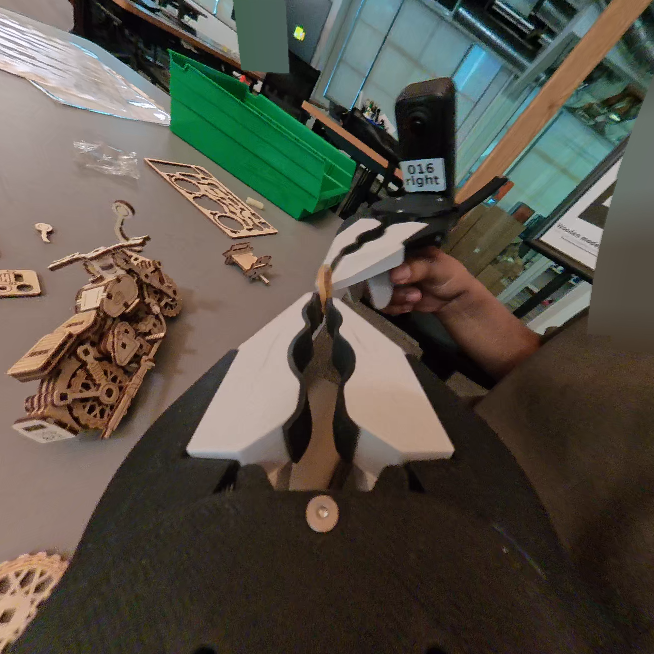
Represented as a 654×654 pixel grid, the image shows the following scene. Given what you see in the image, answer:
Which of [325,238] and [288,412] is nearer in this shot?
[288,412]

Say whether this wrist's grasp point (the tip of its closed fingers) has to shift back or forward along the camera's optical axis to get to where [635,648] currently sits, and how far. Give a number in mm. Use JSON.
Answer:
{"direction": "back", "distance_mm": 52}

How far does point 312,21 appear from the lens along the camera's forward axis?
452.7 centimetres

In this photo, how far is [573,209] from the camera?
0.595 metres

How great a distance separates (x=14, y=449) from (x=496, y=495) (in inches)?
7.39

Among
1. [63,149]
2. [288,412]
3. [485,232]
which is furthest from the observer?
[485,232]

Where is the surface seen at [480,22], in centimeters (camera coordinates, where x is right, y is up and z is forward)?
(244.8, 484.5, 436.8)

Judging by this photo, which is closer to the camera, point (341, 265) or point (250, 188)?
point (341, 265)

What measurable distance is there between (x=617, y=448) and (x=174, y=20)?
308.3cm

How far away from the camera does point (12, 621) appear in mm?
93

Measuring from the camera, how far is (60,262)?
0.520 ft

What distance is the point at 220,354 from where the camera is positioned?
0.693 feet

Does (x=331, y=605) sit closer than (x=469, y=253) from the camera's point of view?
Yes

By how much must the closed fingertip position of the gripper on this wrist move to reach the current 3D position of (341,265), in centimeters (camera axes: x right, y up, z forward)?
(1.0, 2.7, 3.2)

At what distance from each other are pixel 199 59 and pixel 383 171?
188.5cm

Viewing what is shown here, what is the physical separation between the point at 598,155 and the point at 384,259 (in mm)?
6815

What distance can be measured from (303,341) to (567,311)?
10.113 feet

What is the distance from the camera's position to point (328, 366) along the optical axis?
0.866 ft

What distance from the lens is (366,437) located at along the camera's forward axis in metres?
0.068

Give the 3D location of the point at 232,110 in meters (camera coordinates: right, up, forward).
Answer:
(-0.142, 0.323, 0.410)

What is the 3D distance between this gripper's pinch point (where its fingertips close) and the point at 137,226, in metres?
0.228

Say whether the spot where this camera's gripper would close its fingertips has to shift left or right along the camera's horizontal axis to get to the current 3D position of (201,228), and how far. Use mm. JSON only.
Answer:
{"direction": "left", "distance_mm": 143}

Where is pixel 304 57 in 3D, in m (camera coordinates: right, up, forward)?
(-0.407, 4.767, 4.852)

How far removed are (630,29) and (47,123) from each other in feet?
14.340

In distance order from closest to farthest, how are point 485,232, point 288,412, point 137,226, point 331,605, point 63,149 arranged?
point 331,605
point 288,412
point 137,226
point 63,149
point 485,232

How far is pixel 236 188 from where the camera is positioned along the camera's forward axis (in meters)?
0.438

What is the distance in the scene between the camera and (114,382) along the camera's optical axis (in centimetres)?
14.7
